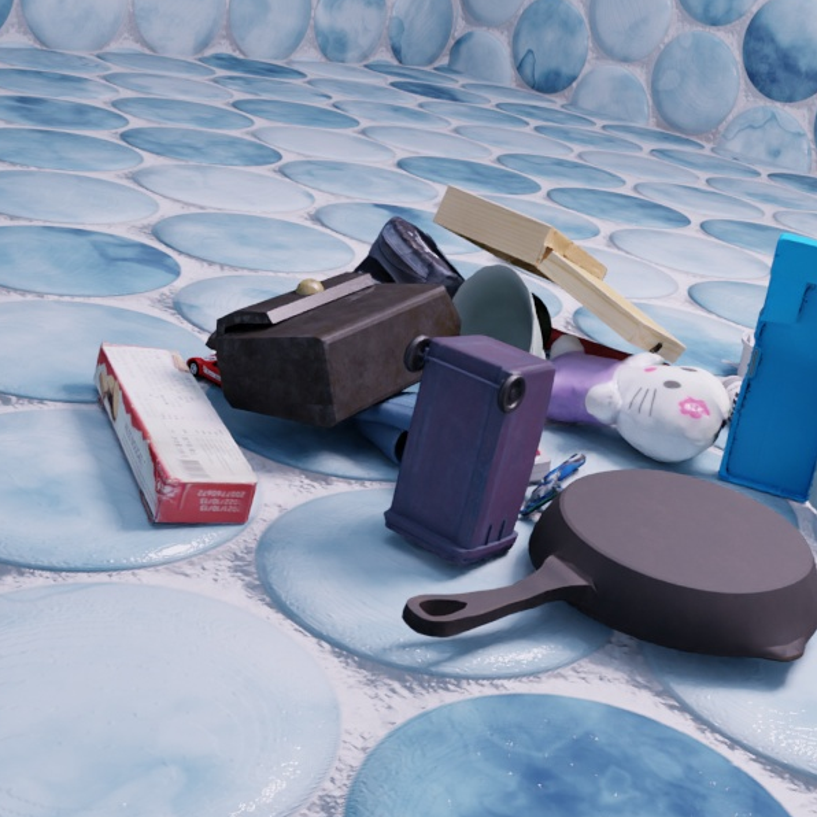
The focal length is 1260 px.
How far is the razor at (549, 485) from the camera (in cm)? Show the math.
Edges: (579, 453), (521, 517)
Actual size parallel to the image plane: about 7.6 cm
Size in pixels = sqrt((579 - 521)^2 + (517 - 453)^2) = 86 px
Distance = focal length * actual size / size in pixels = 1260 * 7.6 / 86 = 111.3 cm
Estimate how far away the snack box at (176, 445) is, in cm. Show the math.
Edges: (137, 346), (214, 524)
Actual size parallel to the image plane: about 16.1 cm
Size in pixels = sqrt((214 - 137)^2 + (524 - 346)^2) = 194 px
Distance = focal length * actual size / size in pixels = 1260 * 16.1 / 194 = 104.6 cm
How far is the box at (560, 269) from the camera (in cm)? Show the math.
Edges: (442, 196), (684, 347)
Actual size parallel to the image plane: about 31.0 cm
Size in pixels = sqrt((684 - 442)^2 + (347 - 196)^2) = 285 px
Distance = focal length * actual size / size in pixels = 1260 * 31.0 / 285 = 137.1 cm
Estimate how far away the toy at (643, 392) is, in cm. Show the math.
Edges: (549, 356), (733, 406)
Actual size parallel to the image plane: about 18.8 cm
Size in pixels = sqrt((733 - 549)^2 + (406 - 356)^2) = 191 px
Distance = focal length * actual size / size in pixels = 1260 * 18.8 / 191 = 124.0 cm
